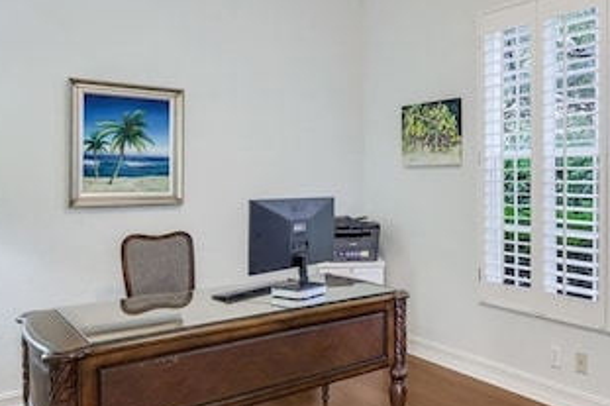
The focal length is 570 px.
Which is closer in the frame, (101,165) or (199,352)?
(199,352)

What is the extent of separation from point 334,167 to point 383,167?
40cm

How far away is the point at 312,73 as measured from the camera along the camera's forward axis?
14.7 feet

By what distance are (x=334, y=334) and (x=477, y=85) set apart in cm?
194

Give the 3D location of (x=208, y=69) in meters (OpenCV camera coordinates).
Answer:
(-0.62, -0.92, 4.05)

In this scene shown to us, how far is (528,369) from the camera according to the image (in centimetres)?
327

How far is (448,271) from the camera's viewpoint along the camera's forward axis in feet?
12.7

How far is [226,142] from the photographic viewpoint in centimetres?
413

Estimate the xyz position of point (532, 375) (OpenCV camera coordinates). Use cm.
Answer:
(137, 104, 324)

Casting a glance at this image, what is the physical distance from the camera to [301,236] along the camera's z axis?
269cm

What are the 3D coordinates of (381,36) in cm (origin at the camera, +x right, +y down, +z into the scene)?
(64, -135, 451)

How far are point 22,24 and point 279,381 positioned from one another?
250cm

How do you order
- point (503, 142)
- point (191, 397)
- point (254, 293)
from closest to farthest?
point (191, 397)
point (254, 293)
point (503, 142)

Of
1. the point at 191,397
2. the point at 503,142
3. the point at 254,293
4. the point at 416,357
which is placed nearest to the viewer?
the point at 191,397

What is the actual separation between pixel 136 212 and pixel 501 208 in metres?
2.30

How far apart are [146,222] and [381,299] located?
5.84 ft

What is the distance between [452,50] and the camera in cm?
380

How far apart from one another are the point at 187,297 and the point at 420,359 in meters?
1.99

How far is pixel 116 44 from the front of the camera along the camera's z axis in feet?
12.3

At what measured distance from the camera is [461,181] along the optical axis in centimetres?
373

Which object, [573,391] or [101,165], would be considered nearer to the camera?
[573,391]

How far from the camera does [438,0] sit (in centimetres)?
390

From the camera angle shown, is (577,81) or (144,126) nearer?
(577,81)
